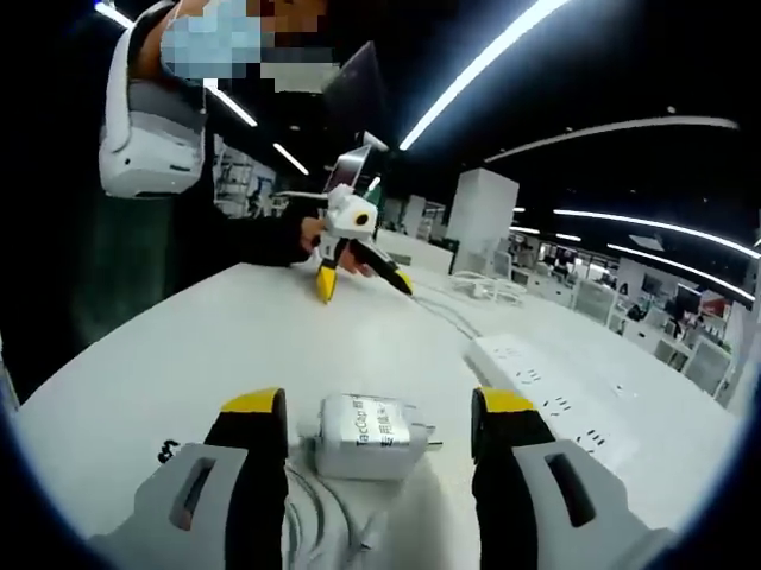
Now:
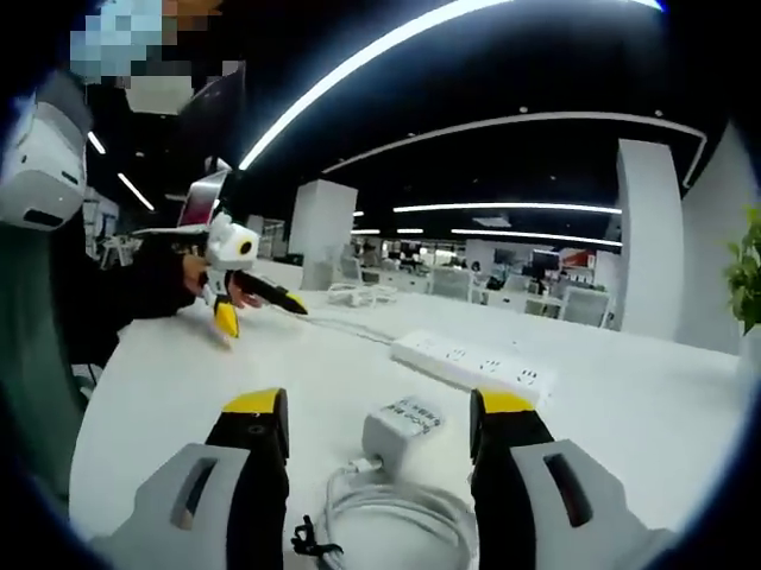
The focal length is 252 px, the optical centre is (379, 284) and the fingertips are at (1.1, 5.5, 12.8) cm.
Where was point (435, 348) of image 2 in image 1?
[512, 361]
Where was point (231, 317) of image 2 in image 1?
[329, 281]
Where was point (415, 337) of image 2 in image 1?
[498, 341]
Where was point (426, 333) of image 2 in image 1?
[515, 340]
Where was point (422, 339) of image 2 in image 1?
[505, 345]
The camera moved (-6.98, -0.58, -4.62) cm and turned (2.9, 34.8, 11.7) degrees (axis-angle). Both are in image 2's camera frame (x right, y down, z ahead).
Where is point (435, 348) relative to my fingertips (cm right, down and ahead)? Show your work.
Same point in image 1: (512, 361)
Lens distortion: too large to triangulate
Depth by eye ~ 29.9 cm
Right of the camera ~ 7.0 cm
Down from the camera ~ 7.9 cm
From the fingertips = (right, down, depth) - fingertips = (7.0, 7.9, 29.9) - (1.1, 5.5, 12.8) = (5.9, 2.4, 17.1) cm
Between the fingers? no
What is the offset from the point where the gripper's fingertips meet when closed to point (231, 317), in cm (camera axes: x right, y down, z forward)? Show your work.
Same point in image 1: (329, 281)
Lens distortion: too large to triangulate
Depth by eye ~ 29.2 cm
Right of the camera ~ -19.7 cm
Down from the camera ~ 4.4 cm
From the fingertips = (right, down, depth) - fingertips = (-19.7, 4.4, 29.2) - (1.1, 5.5, 12.8) = (-20.8, -1.1, 16.4) cm
Between the fingers? no
